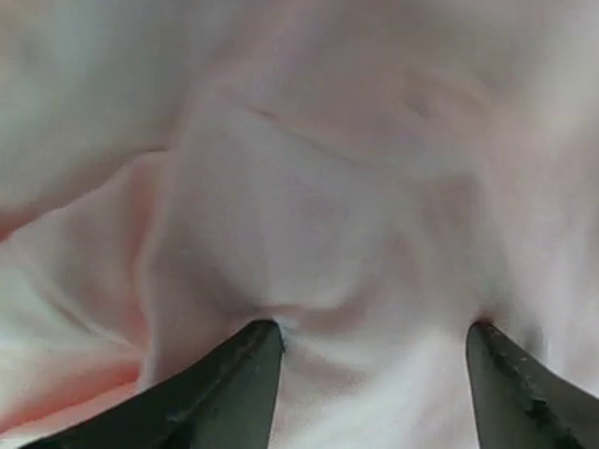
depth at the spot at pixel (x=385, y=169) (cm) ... 12.5
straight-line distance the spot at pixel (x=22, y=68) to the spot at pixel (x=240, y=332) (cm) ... 6.1
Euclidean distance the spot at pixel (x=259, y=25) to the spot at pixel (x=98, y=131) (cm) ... 3.5
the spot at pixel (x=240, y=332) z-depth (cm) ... 13.0
